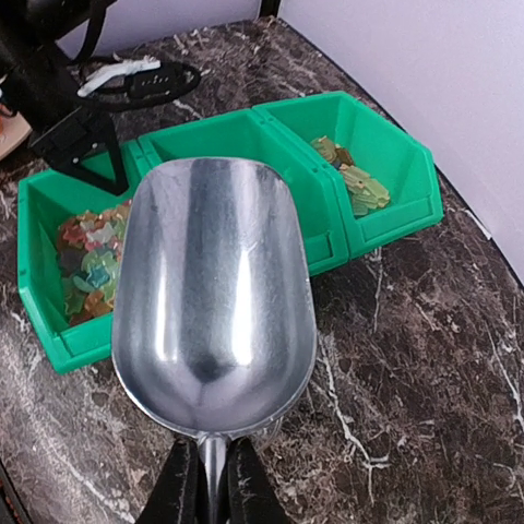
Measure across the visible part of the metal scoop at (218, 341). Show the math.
Physical span ≈ 5.6 cm
Edges: (112, 341), (316, 341)
Apparent span = 316 - 112 = 204 px
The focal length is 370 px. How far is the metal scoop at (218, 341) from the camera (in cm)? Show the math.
Distance from the camera = focal length · physical span / apparent span = 370 · 5.6 / 204 = 10.2 cm
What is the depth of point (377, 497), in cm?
31.8
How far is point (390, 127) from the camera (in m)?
0.335
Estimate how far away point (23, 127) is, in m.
0.455
